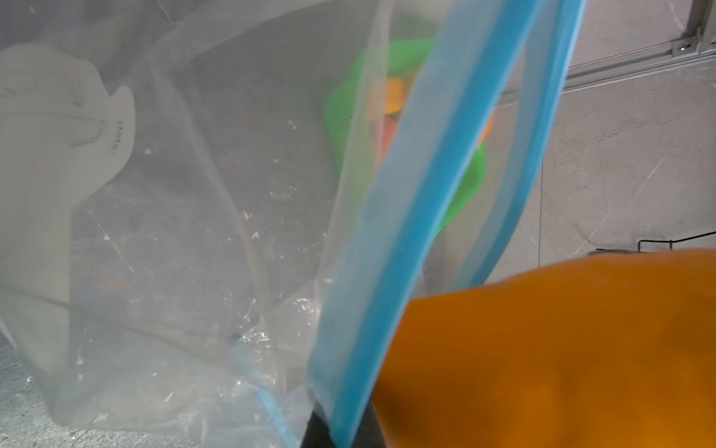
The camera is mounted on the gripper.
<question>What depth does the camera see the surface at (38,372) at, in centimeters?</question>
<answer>21.5 centimetres</answer>
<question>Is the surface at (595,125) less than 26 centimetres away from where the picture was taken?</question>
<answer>no</answer>
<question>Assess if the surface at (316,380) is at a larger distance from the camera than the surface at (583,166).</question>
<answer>no</answer>
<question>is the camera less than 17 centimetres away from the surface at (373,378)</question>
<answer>yes</answer>
